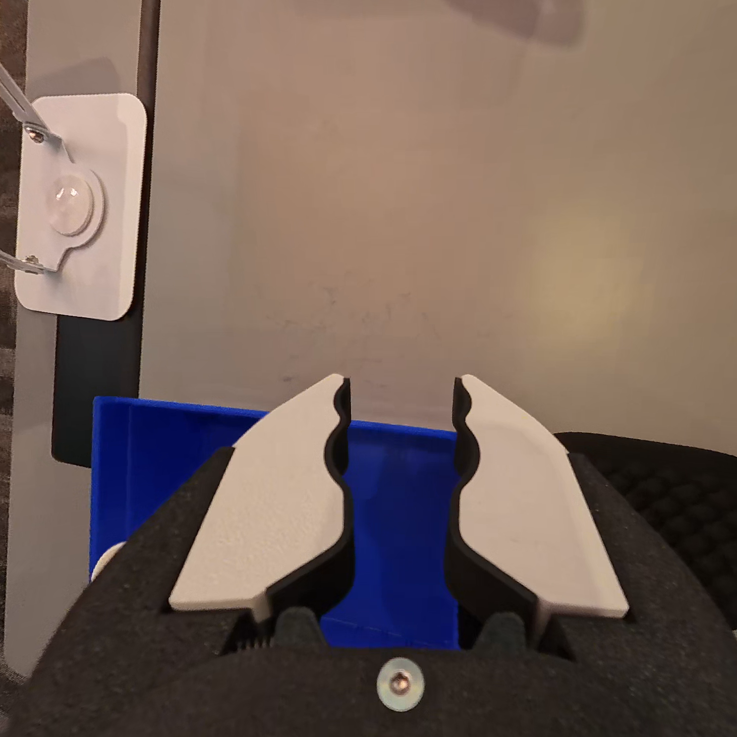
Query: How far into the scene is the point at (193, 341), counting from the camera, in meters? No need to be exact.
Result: Approx. 0.42 m
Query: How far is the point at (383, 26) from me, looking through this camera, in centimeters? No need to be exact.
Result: Approx. 36 cm
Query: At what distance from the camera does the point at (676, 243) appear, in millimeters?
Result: Approx. 278 mm
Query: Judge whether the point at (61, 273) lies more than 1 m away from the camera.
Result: No
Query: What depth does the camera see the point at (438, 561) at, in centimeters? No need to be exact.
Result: Approx. 32 cm
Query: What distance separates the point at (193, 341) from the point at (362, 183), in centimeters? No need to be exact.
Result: Approx. 22 cm
